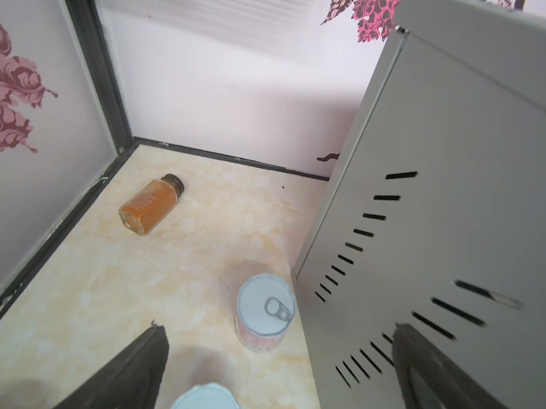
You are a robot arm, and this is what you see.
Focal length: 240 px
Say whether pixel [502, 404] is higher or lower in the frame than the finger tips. Pixel [502, 404] is lower in the frame.
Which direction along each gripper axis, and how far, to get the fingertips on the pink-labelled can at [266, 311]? You'd move 1.1 cm to the left, 15.2 cm down and 14.5 cm forward.
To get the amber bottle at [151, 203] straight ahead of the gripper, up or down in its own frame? In the gripper's frame, pointing straight at the amber bottle at [151, 203] requires the gripper to move down.
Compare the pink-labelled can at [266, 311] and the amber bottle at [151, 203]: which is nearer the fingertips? Pretty sure it's the pink-labelled can.
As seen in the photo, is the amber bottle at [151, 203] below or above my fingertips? The amber bottle at [151, 203] appears above the fingertips in the photo.
